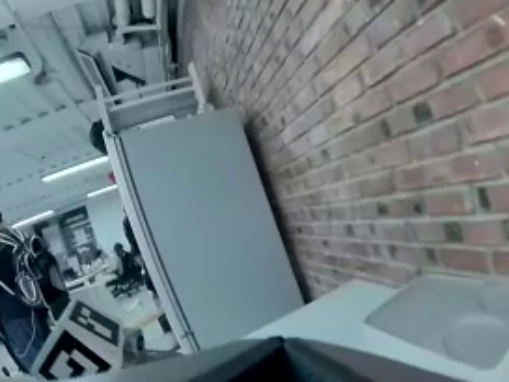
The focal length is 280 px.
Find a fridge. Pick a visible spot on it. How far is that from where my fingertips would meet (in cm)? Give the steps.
Where the fingertips would meet: at (269, 329), depth ≈ 10.7 cm
Fridge: at (196, 202), depth ≈ 108.2 cm
Ahead = object depth − fingertip depth = 108.2 − 10.7 = 97.5 cm
Right of the fingertips ≈ -35.2 cm
Down from the fingertips ≈ -3.6 cm
Straight-line distance = √(ahead² + right² + down²) = √(97.5² + (-35.2)² + (-3.6)²) = 103.7 cm
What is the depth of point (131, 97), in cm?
161.4
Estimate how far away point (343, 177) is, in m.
0.769
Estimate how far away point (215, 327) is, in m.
1.063
